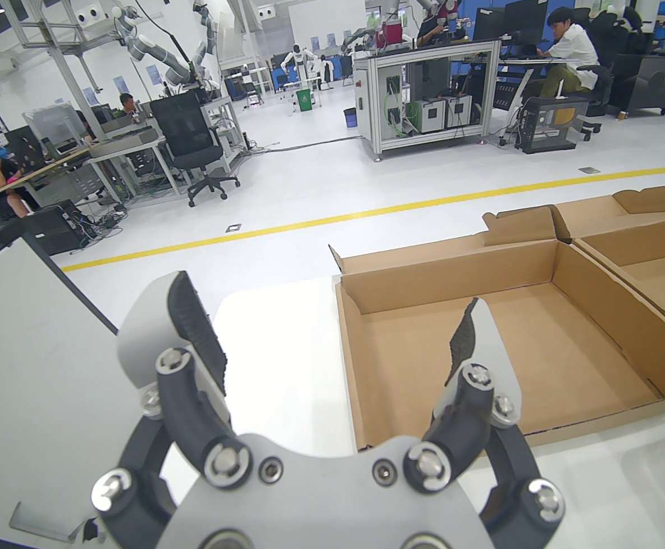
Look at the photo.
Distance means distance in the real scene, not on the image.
[INFO] d(the spot at pixel (605,229), the spot at pixel (278,108)): 6.76 m
[INFO] lens-to-spot at pixel (255,88) distance: 5.92 m
[INFO] the spot at pixel (49,354) depth (from camera): 0.36 m
[INFO] 3D dist the spot at pixel (365,237) to the spot at pixel (87,260): 2.51 m
[INFO] camera-to-spot at pixel (87,260) distance: 2.31 m
[INFO] viewer distance to the spot at pixel (605,229): 0.37 m
[INFO] lens-to-spot at pixel (365,237) distance: 1.88 m
[INFO] depth of the spot at pixel (278,108): 5.88 m
